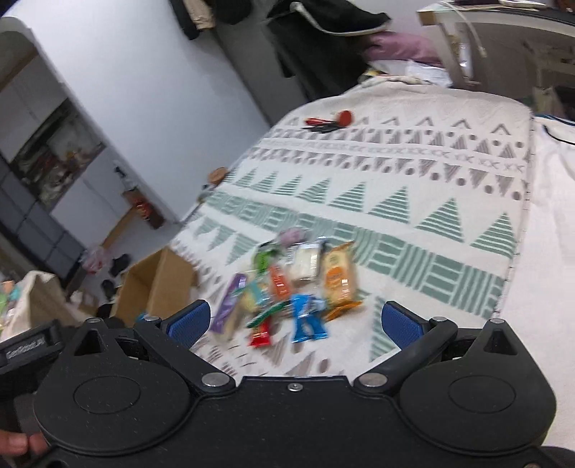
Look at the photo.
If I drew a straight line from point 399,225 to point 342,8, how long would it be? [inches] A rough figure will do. About 29 in, straight-line.
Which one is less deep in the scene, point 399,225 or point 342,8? Point 399,225 is closer.
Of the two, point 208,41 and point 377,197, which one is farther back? Probably point 208,41.
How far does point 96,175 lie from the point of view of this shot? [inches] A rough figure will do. 80 in, roughly.
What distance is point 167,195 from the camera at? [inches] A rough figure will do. It's about 59 in away.
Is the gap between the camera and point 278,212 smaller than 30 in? yes
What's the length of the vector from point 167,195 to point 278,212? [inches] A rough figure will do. Roughly 49 in in a straight line.
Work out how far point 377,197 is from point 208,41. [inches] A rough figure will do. About 65 in, straight-line.
